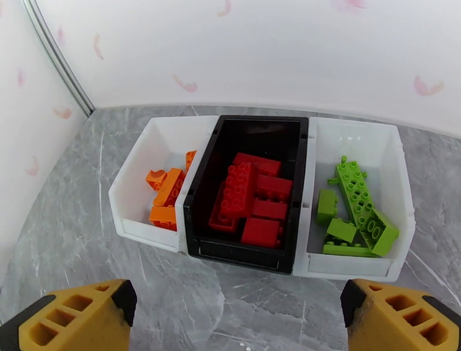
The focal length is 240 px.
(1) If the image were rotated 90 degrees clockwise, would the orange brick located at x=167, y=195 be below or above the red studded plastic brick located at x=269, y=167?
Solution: Above
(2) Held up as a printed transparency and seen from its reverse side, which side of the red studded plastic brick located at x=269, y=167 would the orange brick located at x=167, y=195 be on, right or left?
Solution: Right
